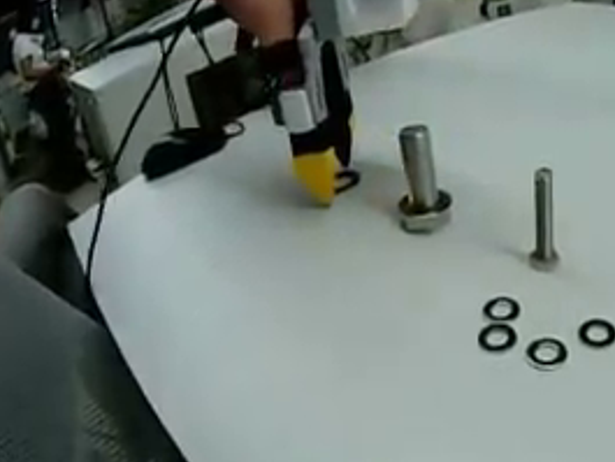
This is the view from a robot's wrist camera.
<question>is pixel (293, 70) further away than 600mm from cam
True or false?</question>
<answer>False</answer>
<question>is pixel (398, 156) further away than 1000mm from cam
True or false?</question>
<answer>False</answer>
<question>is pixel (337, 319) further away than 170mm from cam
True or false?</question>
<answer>True</answer>
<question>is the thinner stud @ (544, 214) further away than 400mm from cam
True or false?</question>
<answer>False</answer>
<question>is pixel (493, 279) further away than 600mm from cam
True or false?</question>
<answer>False</answer>
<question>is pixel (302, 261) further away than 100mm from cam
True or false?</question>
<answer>True</answer>
